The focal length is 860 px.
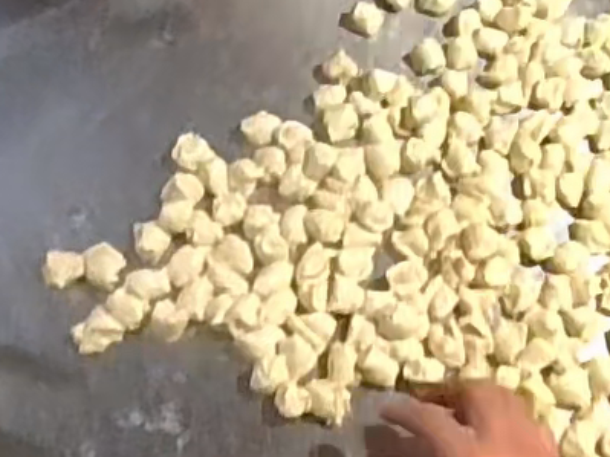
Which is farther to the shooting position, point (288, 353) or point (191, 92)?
point (191, 92)

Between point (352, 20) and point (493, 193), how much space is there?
21.2 centimetres

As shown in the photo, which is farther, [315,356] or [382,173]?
[382,173]

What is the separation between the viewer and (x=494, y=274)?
0.641 metres

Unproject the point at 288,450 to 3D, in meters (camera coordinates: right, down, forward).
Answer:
(-0.011, 0.158, 0.620)

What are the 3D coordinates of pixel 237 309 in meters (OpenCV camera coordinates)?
(-0.048, 0.060, 0.647)

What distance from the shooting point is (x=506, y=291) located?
0.635m

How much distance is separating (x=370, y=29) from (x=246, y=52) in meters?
0.111

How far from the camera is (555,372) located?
60.6 centimetres

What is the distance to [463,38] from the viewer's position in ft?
2.414

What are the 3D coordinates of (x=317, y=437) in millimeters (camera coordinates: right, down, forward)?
(10, 151, 624)

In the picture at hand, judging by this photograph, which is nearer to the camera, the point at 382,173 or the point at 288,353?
the point at 288,353

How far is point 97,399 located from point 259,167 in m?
0.213

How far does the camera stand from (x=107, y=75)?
0.753 m

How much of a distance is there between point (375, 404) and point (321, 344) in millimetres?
58

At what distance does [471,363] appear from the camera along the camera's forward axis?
2.026ft

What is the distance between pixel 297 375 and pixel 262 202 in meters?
0.144

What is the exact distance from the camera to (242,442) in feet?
2.051

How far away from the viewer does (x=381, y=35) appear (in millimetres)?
756

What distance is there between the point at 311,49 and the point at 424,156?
0.495 feet

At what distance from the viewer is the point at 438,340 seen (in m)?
0.625
